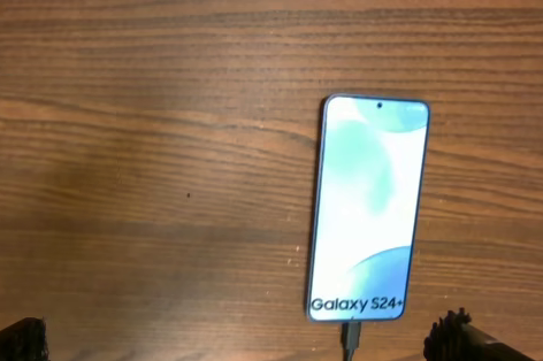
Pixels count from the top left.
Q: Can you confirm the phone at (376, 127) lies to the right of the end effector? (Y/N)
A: Y
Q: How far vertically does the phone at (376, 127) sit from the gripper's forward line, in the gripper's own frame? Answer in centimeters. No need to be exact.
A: up by 1
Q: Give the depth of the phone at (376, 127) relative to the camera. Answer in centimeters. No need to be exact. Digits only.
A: 25
